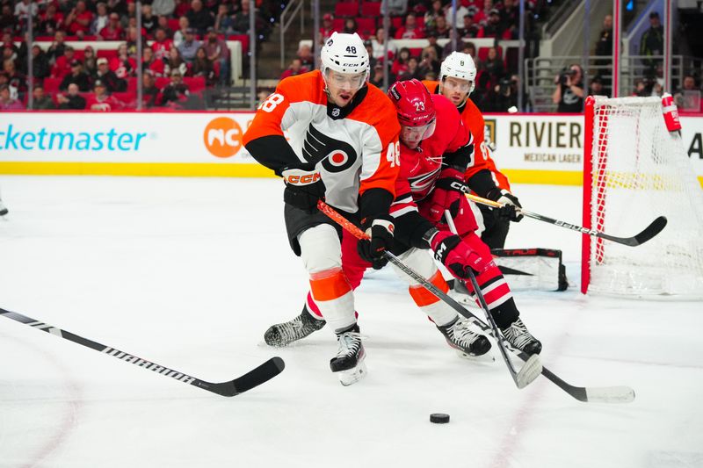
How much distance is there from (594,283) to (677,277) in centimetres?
40

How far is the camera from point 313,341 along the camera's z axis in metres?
6.63

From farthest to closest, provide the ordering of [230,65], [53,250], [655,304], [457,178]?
[230,65]
[53,250]
[655,304]
[457,178]

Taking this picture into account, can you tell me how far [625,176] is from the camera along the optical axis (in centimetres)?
884

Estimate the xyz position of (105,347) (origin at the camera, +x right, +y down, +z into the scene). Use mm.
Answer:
(-680, 313, 4988)

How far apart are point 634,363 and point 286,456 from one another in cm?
204

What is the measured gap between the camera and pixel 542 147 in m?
17.2

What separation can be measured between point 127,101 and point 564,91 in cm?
515

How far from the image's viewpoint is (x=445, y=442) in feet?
14.8

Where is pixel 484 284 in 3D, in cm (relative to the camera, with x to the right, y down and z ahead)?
(43, 16, 585)

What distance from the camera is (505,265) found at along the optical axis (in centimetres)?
855

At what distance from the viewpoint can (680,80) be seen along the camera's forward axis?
1661 cm

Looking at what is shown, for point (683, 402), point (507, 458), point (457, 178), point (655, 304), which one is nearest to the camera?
point (507, 458)

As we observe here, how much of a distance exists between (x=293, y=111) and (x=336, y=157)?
253mm

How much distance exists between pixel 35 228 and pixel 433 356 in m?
6.43

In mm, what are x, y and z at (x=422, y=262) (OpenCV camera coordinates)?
(233, 93, 5965)

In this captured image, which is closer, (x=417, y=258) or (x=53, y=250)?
(x=417, y=258)

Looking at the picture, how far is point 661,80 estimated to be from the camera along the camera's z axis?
53.2 feet

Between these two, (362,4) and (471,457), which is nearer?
(471,457)

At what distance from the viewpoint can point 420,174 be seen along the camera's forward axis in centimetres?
632

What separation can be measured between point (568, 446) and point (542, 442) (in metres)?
0.08

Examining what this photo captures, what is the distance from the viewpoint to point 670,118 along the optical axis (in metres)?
7.97
